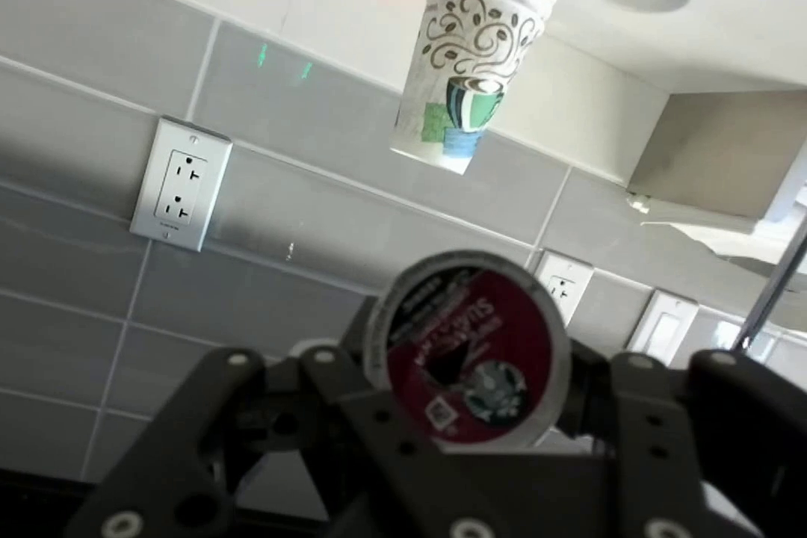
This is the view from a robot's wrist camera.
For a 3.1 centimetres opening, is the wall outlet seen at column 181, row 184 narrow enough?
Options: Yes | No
No

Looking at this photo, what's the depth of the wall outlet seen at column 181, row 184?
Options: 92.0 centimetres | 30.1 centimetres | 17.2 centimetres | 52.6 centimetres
52.6 centimetres

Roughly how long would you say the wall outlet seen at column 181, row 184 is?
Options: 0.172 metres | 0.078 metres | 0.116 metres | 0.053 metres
0.116 metres

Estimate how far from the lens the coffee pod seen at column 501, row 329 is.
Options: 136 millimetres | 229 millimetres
136 millimetres

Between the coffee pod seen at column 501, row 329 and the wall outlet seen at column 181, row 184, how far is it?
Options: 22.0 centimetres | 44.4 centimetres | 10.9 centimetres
44.4 centimetres

